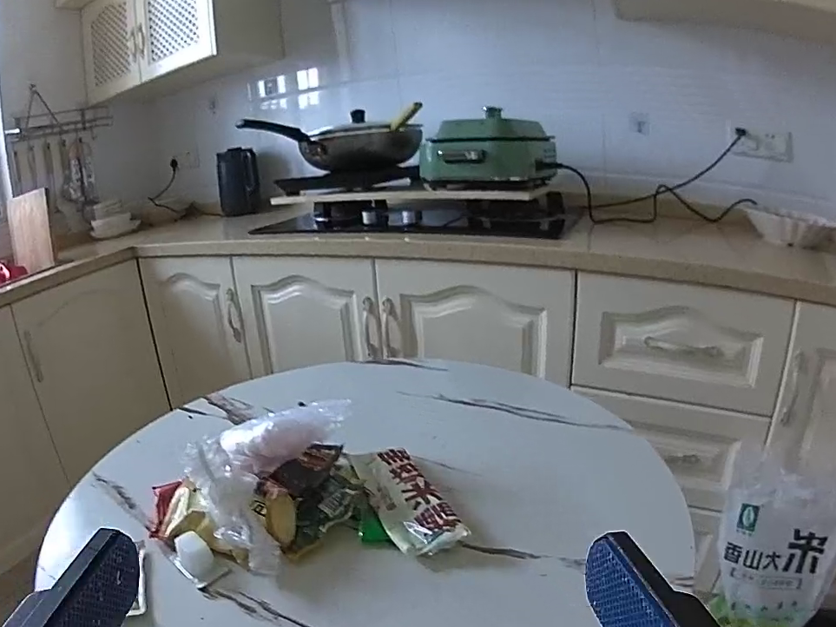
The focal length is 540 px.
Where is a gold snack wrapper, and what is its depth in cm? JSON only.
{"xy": [418, 520], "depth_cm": 40.1}
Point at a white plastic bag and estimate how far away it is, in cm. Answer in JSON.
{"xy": [786, 524], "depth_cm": 73.7}
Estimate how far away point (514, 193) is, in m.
1.00
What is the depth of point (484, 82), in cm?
134.2
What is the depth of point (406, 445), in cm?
52.9
